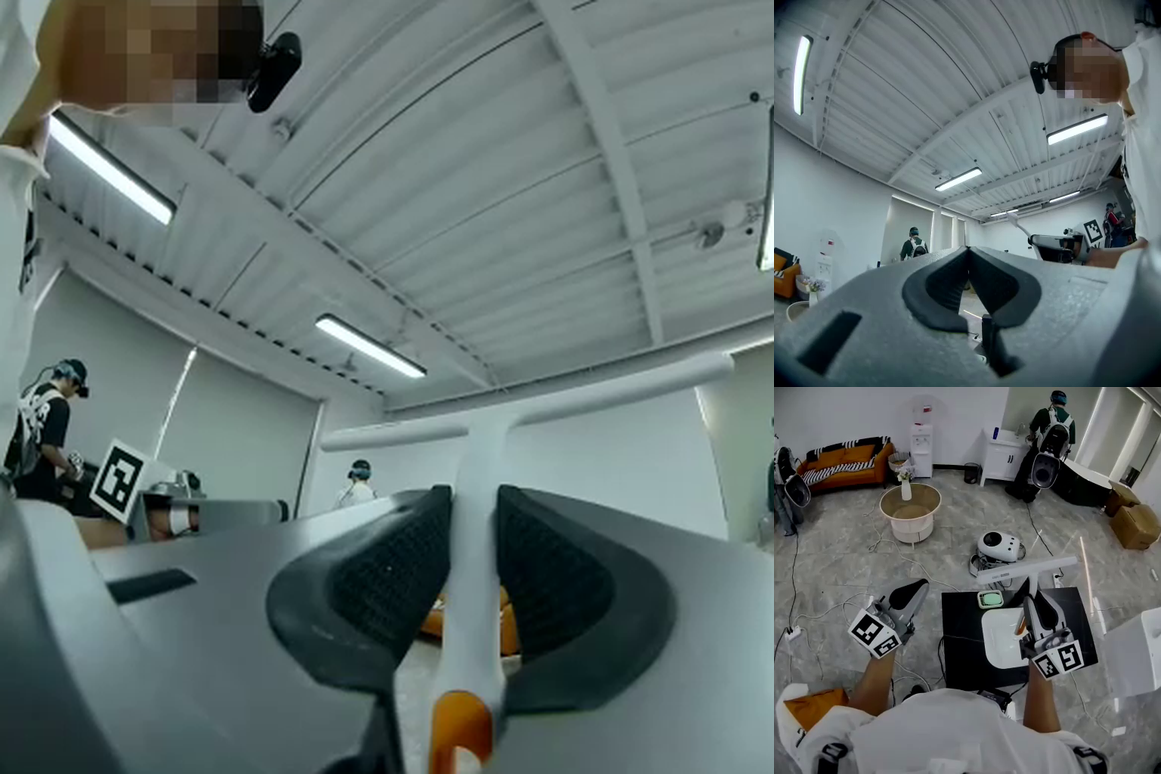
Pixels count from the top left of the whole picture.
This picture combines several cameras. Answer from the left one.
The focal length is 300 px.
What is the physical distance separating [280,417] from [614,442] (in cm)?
392.6

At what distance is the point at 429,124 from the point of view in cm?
116.8

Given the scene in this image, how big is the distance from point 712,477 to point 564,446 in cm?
143.9

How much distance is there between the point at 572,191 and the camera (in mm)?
1261

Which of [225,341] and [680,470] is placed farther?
[225,341]

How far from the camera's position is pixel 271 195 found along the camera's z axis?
5.946ft

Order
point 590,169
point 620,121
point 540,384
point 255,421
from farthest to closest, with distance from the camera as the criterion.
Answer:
point 255,421 → point 540,384 → point 590,169 → point 620,121

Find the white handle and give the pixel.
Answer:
(474, 560)

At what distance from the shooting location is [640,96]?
652 millimetres

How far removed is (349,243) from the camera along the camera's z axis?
2.086 meters

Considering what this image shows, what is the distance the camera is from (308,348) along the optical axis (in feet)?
12.744

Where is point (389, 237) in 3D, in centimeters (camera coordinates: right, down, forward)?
(-1.8, -103.8, 195.9)

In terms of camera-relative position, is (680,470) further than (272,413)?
No

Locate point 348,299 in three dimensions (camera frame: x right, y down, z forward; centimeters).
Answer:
(-36.9, -78.4, 269.0)

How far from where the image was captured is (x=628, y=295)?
6.140 ft

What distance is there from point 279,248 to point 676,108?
8.375 ft

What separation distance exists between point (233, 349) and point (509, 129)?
3.595 m

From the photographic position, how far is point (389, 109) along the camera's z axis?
1138mm
